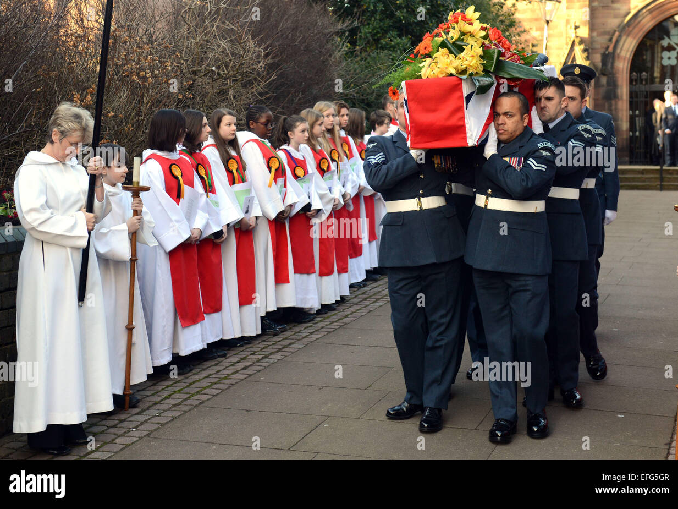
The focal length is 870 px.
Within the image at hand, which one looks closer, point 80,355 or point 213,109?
point 80,355

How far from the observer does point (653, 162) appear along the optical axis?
26.7 metres

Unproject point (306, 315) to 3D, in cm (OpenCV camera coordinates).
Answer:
(-34, 64, 906)

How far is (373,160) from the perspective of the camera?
5601 millimetres

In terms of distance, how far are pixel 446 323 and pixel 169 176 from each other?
267 centimetres

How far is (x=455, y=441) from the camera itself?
5.30m

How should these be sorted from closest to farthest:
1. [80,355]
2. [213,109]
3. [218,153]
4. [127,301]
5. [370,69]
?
1. [80,355]
2. [127,301]
3. [218,153]
4. [213,109]
5. [370,69]

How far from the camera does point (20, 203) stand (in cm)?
505

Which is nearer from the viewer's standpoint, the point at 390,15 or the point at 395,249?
the point at 395,249

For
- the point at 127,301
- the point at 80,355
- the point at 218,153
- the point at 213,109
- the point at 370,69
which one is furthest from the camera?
the point at 370,69

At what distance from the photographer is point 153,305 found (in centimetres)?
690

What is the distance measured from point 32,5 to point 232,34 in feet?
13.8

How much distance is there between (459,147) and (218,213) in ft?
9.10

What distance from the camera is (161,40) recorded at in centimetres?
1063

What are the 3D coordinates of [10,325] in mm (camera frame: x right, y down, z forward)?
(-2049, 442, 5419)

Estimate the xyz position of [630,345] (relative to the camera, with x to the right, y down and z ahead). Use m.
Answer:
(2.58, 0.81, 7.69)

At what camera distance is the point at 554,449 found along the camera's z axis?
512cm

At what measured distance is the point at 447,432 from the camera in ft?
17.9

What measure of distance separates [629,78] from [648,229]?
1317 cm

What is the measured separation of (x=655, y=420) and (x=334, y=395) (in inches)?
86.3

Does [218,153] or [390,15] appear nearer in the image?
[218,153]

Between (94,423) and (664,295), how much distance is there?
22.5 ft

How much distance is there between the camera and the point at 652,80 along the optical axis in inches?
1103
